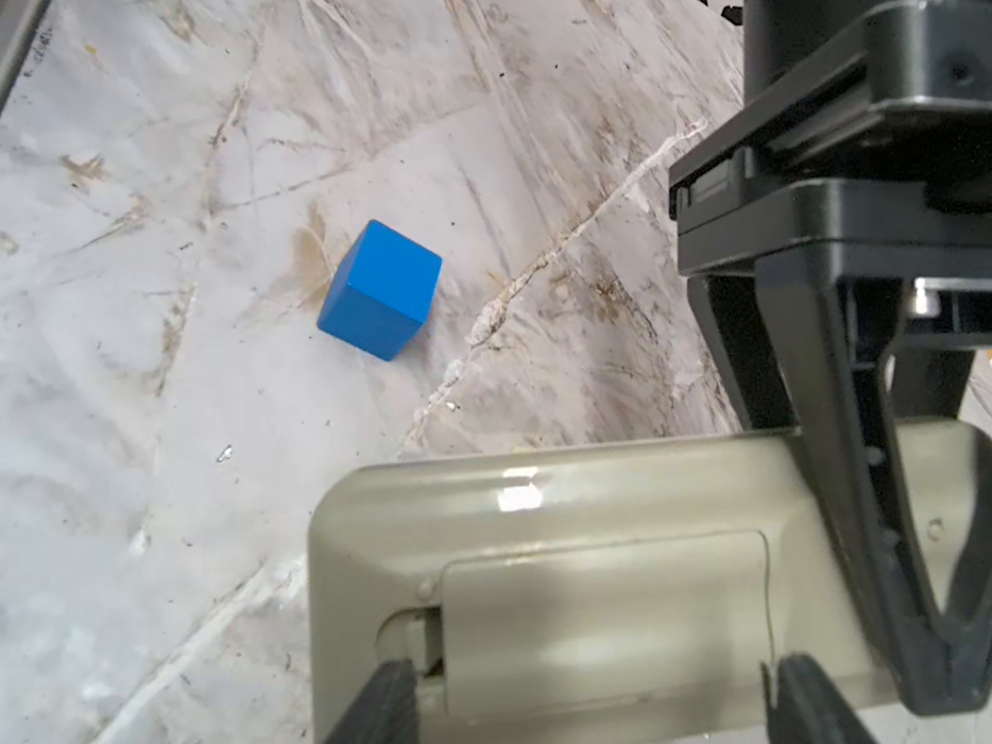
Given the remote control at <477, 507> and the blue cube at <381, 291>, the farther one from the lens is the blue cube.
The blue cube at <381, 291> is roughly 33 millimetres across.
A string stretched from the blue cube at <381, 291> to the remote control at <477, 507> would measure 139 millimetres.
